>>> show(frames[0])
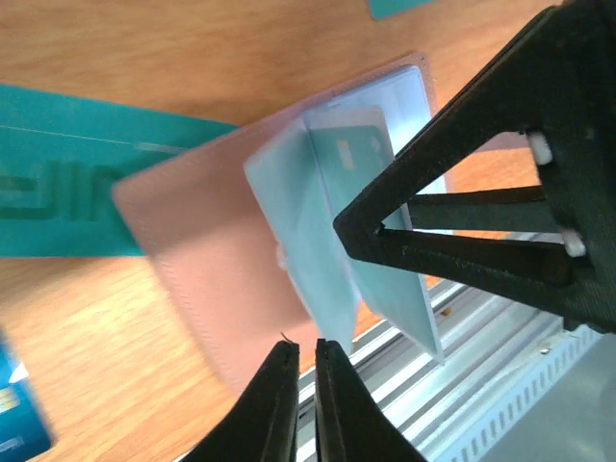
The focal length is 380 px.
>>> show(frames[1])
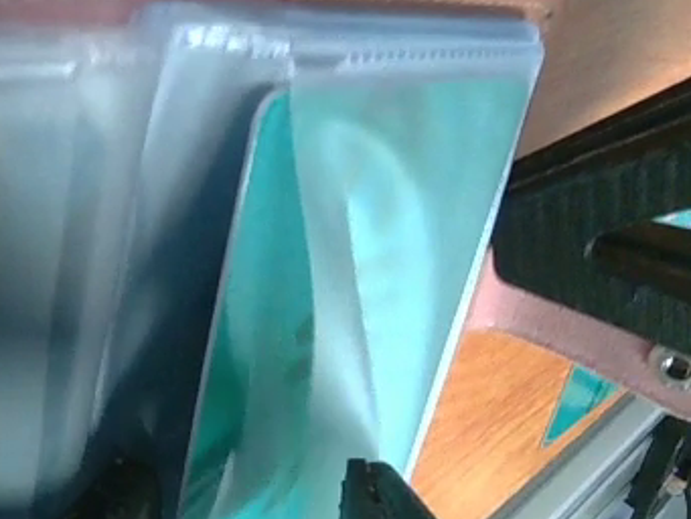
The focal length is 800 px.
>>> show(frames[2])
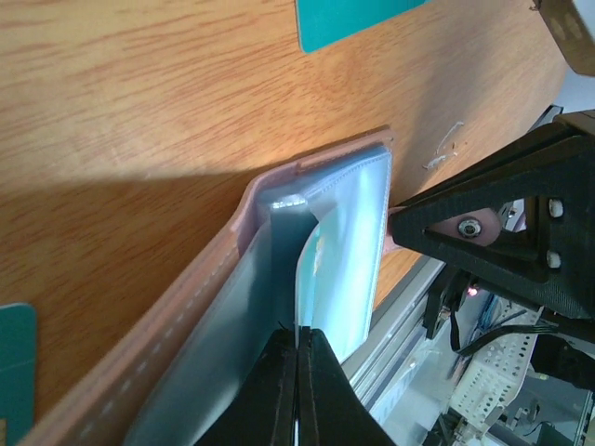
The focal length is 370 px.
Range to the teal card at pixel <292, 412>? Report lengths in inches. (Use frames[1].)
Roughly 4.2 inches.

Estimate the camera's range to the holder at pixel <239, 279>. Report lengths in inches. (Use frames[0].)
Approximately 6.4 inches.

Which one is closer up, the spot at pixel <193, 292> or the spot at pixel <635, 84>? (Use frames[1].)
the spot at pixel <193, 292>

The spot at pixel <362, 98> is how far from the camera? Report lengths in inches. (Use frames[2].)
Roughly 4.8 inches.

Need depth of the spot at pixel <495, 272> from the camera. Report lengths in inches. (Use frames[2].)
Maybe 5.9 inches.

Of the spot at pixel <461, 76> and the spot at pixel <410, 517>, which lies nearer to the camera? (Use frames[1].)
The spot at pixel <410, 517>, I think.

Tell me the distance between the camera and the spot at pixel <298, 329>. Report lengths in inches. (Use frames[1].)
Roughly 3.9 inches.

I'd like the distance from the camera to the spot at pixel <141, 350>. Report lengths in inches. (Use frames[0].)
Roughly 5.9 inches.

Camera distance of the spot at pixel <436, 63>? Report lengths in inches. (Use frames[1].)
3.9 inches.

